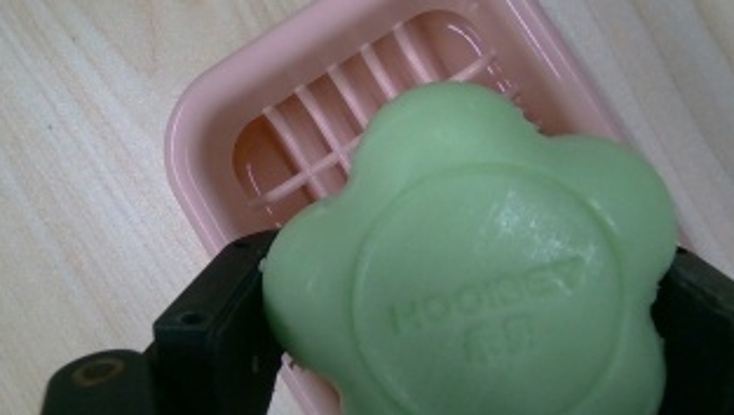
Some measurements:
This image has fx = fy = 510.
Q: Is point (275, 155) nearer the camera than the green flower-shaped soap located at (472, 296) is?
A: no
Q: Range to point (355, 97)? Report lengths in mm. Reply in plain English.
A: 117 mm, roughly.
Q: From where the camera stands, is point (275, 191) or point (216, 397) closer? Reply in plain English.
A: The nearer one is point (216, 397).
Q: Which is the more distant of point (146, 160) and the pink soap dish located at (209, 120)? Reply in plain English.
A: point (146, 160)
